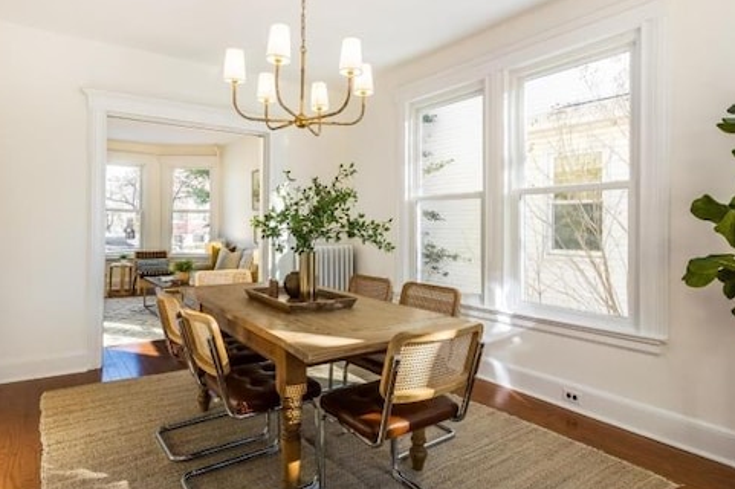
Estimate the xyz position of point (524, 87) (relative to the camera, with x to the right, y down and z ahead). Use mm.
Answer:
(1162, -1172, 3475)

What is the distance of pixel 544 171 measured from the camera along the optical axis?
11.1 ft

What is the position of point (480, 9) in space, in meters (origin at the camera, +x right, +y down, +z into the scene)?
(0.78, -1.64, 3.21)

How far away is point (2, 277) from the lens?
331 centimetres

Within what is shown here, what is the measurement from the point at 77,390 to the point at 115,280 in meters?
4.58

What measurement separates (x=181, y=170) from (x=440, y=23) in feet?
20.2

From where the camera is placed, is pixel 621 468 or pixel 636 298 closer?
pixel 621 468

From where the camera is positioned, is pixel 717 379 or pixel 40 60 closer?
pixel 717 379

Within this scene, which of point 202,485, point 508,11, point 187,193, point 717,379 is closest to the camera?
point 202,485

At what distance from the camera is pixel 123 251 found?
768 cm

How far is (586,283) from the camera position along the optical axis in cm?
319

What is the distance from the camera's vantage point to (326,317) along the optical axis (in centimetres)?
222

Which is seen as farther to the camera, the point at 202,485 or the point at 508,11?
the point at 508,11

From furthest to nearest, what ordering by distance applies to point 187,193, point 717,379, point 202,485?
point 187,193, point 717,379, point 202,485

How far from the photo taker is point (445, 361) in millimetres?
1797

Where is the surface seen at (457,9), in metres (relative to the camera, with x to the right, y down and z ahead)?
(0.62, -1.64, 3.20)

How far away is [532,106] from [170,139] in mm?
6139

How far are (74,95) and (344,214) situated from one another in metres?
2.74

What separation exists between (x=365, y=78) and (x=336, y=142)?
256 cm

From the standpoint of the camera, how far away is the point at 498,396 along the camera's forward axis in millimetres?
3374

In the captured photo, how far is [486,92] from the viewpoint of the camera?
3.62 metres

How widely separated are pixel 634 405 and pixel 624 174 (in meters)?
1.37

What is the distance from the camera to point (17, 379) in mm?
3378
